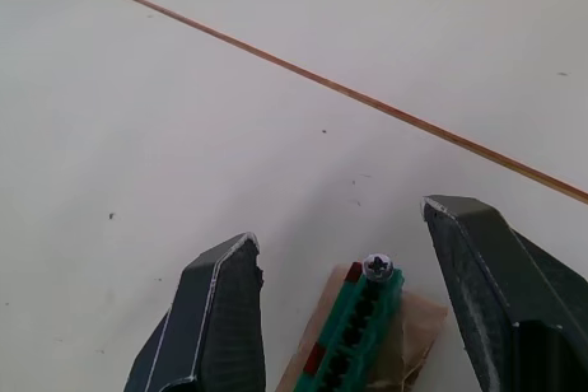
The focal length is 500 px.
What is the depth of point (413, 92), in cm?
17.3
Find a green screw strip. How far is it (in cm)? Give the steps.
Location: (348, 346)
Endpoints: (316, 342), (371, 367)
Size in the image = √((371 - 316)² + (367 - 342)²) = 60 px
True size ≈ 1.3 cm
Distance from the camera = focal length · true size / size in the image = 500 · 1.3 / 60 = 10.8 cm
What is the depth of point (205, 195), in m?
0.15
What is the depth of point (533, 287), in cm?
6.8
